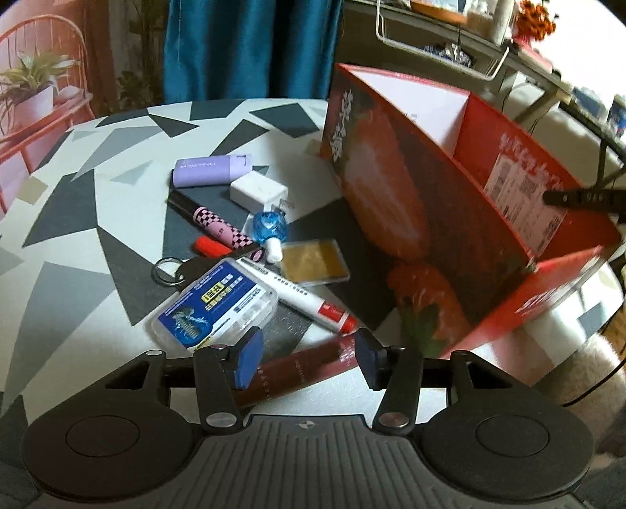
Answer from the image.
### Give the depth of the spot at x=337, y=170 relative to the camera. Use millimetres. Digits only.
339

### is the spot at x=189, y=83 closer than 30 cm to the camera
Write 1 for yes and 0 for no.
0

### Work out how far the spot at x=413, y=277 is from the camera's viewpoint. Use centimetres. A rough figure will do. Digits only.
21

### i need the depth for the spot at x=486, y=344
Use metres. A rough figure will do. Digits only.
0.23

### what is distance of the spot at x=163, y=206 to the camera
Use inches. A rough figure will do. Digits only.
11

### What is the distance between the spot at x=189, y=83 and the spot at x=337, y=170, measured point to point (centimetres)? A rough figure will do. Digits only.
40

